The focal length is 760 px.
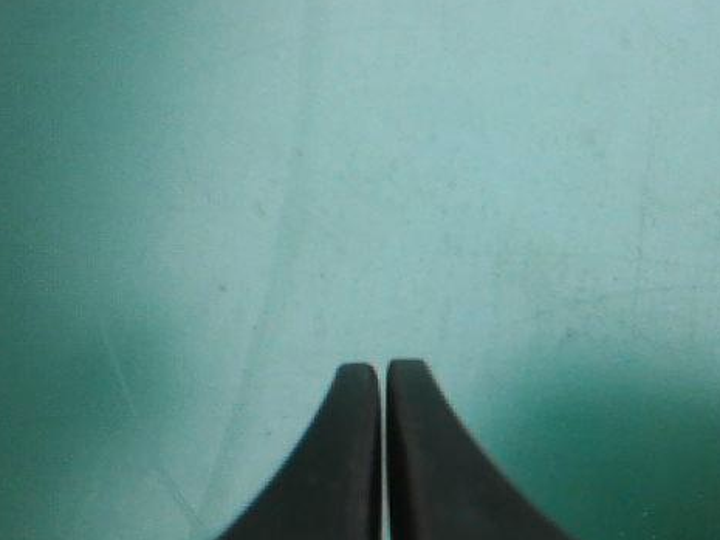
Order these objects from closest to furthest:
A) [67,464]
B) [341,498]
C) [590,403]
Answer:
[341,498] < [67,464] < [590,403]

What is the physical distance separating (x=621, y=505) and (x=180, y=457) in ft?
0.577

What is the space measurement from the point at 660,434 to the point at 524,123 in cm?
14.0

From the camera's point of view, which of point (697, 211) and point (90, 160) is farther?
point (697, 211)

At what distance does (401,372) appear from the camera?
112mm

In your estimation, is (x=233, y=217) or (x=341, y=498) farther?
(x=233, y=217)

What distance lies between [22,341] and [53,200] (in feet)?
0.140

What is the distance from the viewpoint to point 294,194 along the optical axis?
26.5cm

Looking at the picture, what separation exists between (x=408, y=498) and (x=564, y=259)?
23.6 centimetres

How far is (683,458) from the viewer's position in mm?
325

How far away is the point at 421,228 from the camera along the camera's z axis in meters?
0.283

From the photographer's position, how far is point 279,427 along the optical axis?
0.260 metres

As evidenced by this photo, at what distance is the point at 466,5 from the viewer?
0.969 feet

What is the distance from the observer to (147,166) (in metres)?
0.246

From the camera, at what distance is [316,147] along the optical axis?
26.9cm

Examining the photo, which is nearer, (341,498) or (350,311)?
(341,498)

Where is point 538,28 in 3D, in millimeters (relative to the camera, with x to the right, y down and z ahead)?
(73, -99, 308)

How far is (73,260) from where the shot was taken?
23.7cm

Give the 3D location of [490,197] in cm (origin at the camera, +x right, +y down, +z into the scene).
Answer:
(5.1, -2.8, 29.6)

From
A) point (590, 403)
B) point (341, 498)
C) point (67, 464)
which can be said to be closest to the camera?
point (341, 498)

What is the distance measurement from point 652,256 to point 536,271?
6.0cm

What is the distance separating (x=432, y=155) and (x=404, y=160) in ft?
0.039

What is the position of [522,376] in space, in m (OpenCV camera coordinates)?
(0.063, 0.041, 0.297)
